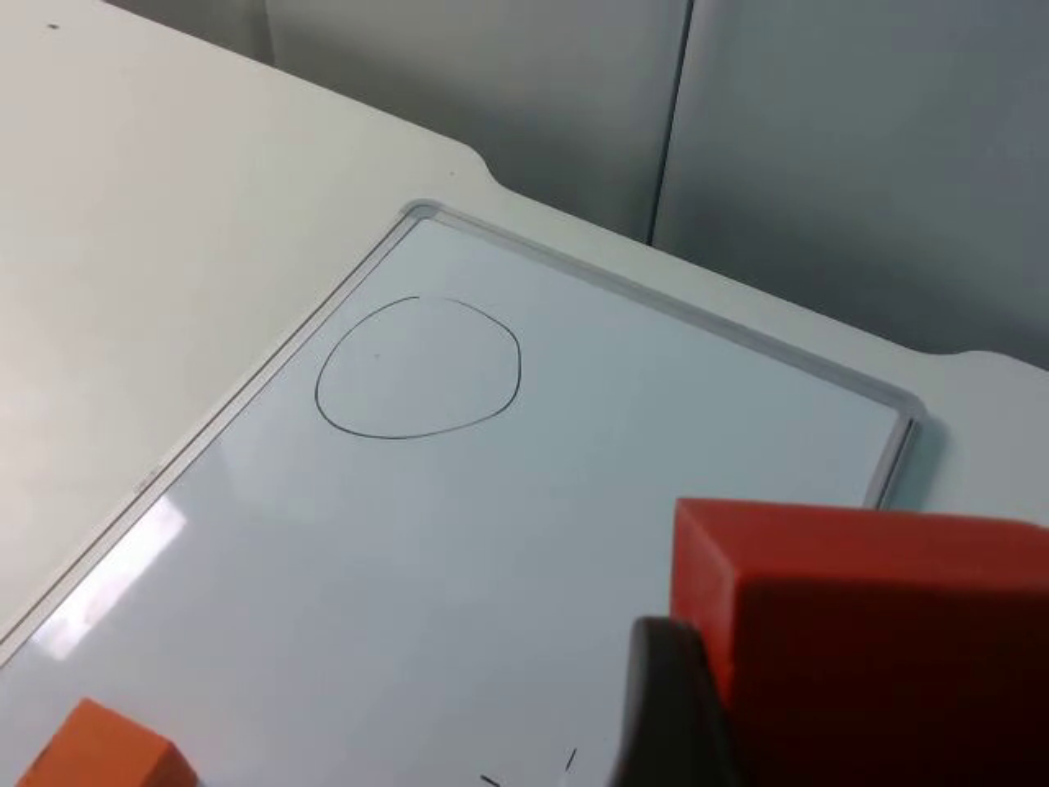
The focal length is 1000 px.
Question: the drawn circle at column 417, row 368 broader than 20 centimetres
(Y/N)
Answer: N

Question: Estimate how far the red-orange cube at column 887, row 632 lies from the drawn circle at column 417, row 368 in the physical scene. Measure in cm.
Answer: The direct distance between the drawn circle at column 417, row 368 and the red-orange cube at column 887, row 632 works out to 56.9 centimetres.

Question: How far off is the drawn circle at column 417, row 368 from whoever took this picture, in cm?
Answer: The drawn circle at column 417, row 368 lies at roughly 65.2 centimetres from the camera.

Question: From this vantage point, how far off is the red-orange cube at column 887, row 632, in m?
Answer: Looking through the camera, the red-orange cube at column 887, row 632 is about 0.095 metres away.

